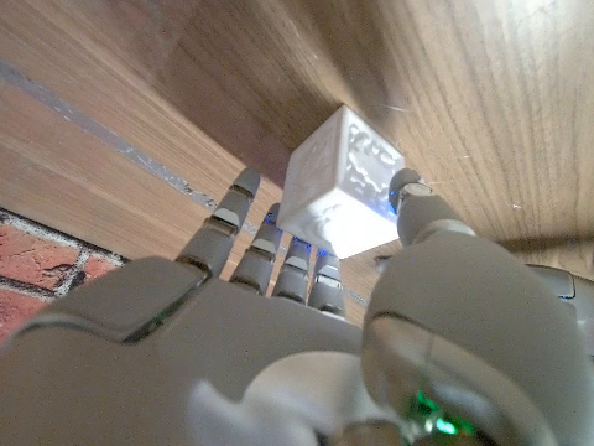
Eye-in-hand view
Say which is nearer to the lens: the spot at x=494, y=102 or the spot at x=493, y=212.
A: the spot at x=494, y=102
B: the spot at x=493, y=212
A
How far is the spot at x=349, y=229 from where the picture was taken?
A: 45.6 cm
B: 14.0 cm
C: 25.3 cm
B
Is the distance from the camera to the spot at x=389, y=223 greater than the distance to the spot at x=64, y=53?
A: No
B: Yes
A
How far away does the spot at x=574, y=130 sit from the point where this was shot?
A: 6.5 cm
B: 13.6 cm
B
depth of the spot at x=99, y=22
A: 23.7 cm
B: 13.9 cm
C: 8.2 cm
B
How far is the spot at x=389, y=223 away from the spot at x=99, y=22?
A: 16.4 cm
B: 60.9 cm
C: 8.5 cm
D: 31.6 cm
A
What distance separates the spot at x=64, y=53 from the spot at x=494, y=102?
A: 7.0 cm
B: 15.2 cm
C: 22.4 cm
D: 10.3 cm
C
